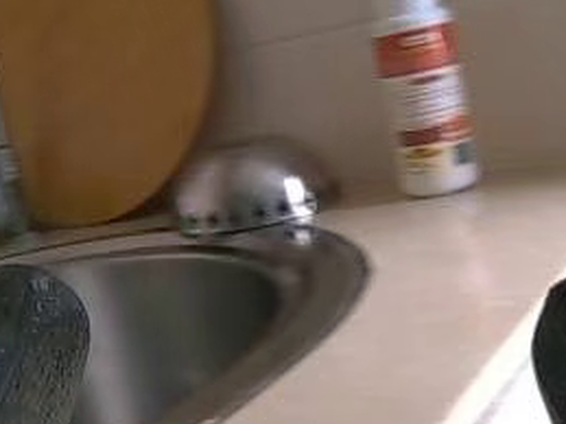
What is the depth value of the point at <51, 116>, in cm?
around 75.9 centimeters

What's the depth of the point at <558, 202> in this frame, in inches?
around 18.6 inches

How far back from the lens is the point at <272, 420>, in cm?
around 27.1 centimeters

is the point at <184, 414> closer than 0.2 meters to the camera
no

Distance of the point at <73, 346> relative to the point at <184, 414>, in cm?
around 20.3 centimeters

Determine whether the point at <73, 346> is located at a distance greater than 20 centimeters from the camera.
no

